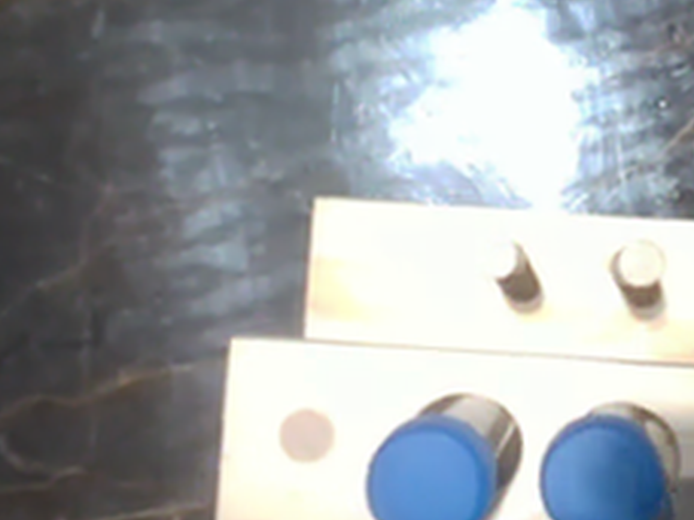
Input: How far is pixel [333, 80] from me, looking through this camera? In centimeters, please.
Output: 34.3 cm.
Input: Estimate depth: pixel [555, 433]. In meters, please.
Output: 0.250 m.
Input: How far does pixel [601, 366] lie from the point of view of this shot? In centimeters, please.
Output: 25.4 cm.
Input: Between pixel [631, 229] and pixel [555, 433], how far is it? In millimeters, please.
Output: 84 mm.
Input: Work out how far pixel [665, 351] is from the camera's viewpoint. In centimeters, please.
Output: 31.9 cm.
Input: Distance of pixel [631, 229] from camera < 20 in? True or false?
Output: True.
